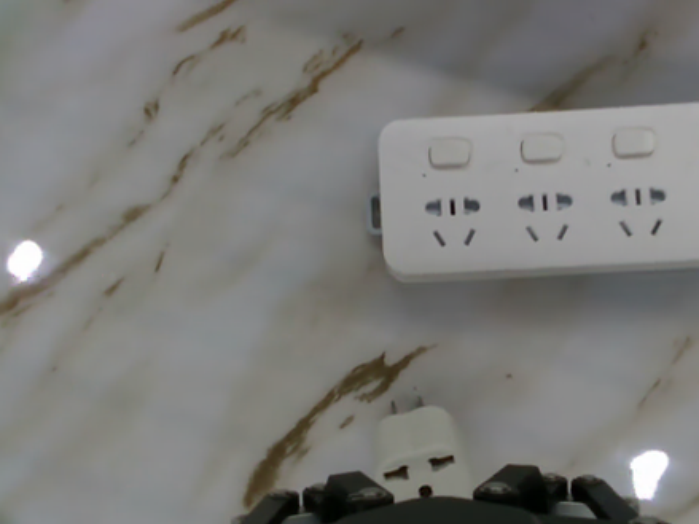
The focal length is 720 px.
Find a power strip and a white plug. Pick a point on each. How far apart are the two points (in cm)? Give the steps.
Power strip: pixel (677, 185), depth ≈ 32.6 cm
White plug: pixel (422, 461), depth ≈ 29.6 cm
Gap across the image ≈ 16.4 cm
Depth gap = 32.6 − 29.6 = 3.0 cm
Distance = √(gap across the image² + depth gap²) = √(16.4² + 3.0²) = 16.7 cm
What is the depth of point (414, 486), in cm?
29.9
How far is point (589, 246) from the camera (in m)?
0.323
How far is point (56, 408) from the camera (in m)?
0.339
